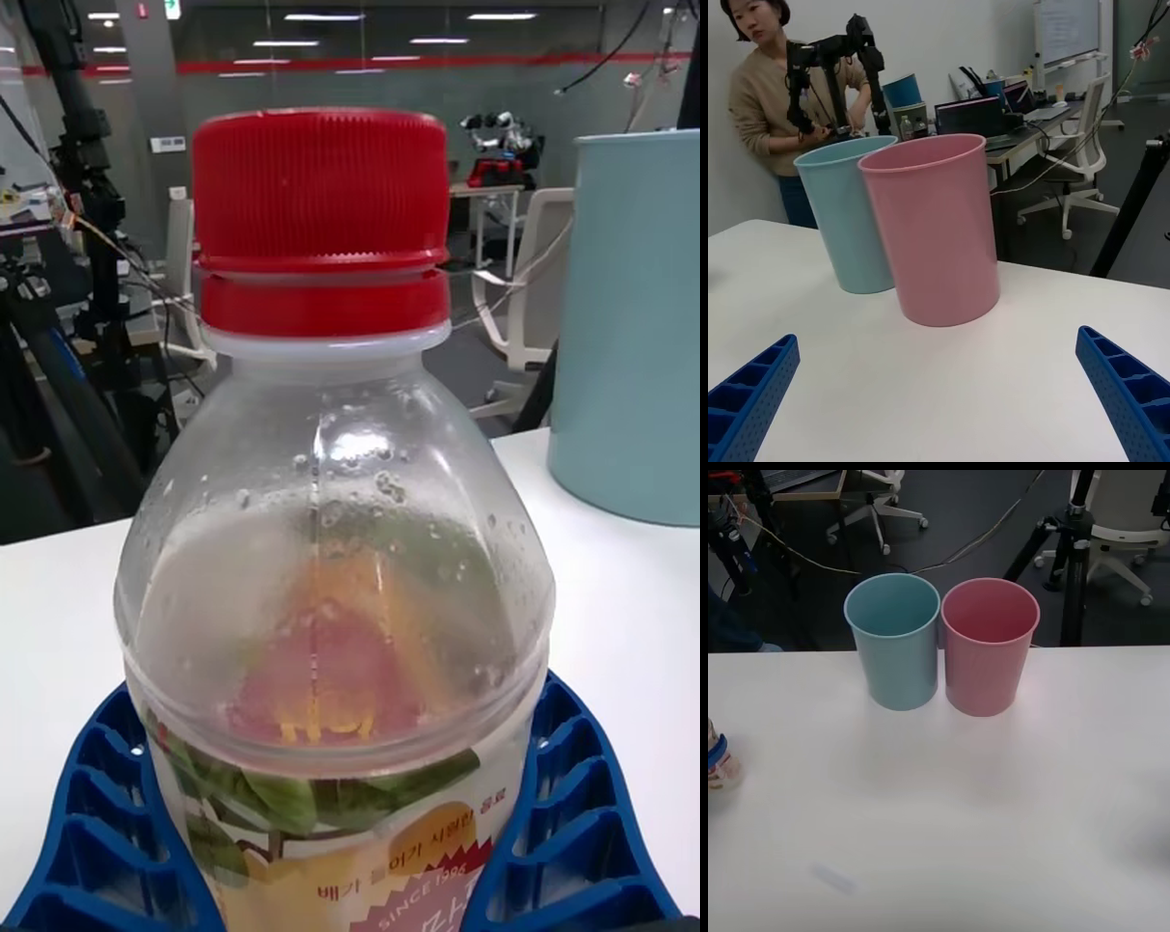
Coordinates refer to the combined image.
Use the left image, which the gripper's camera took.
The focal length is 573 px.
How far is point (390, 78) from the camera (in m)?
6.22
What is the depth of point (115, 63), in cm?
504.9
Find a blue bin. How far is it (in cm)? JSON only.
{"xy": [627, 319], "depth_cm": 32.4}
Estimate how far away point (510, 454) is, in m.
0.47
